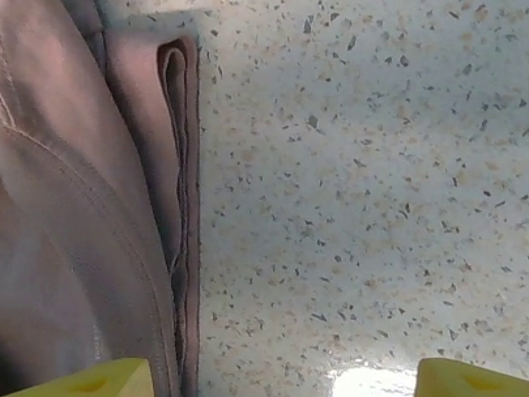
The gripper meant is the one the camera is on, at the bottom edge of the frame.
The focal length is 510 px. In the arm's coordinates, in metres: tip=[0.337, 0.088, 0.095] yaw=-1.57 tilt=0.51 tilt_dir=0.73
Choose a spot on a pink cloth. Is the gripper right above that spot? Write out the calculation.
Pink cloth: at (28, 135)
Going straight down, the gripper lands at: (368, 274)
Offset right in the image ≈ -0.103 m
Offset up in the image ≈ 0.048 m
Image right, in the arm's axes = (cos(yaw), sin(yaw)) = (cos(-1.57), sin(-1.57)) = (0.001, -1.000)
Image up, in the arm's axes = (-sin(yaw), cos(yaw)) = (1.000, 0.001)
Move = offset right × image right + offset up × image up = -0.103 × (0.001, -1.000) + 0.048 × (1.000, 0.001) = (0.048, 0.103) m
Target = tip + move = (0.337, 0.088) + (0.048, 0.103) = (0.385, 0.191) m
Length of the move = √(0.048² + 0.103²) = 0.114 m
Lined up (within 0.02 m)? 0.114 ≥ 0.02, so no
